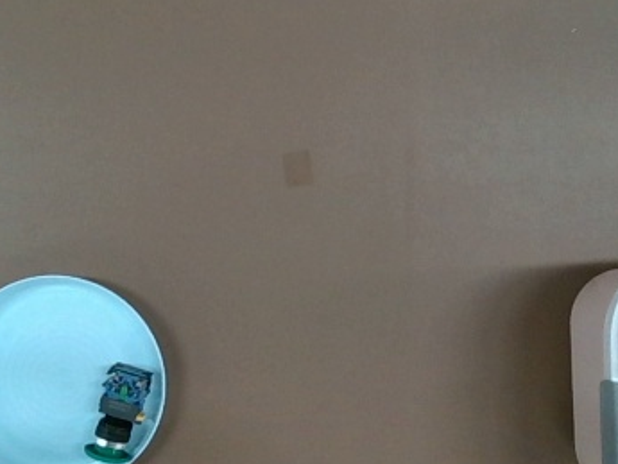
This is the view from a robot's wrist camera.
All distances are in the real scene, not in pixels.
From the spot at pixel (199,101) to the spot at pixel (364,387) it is 28.4 centimetres.
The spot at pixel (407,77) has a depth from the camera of 60.0 centimetres.
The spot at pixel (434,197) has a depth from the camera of 60.0 centimetres.
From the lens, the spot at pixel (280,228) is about 59.7 centimetres away.
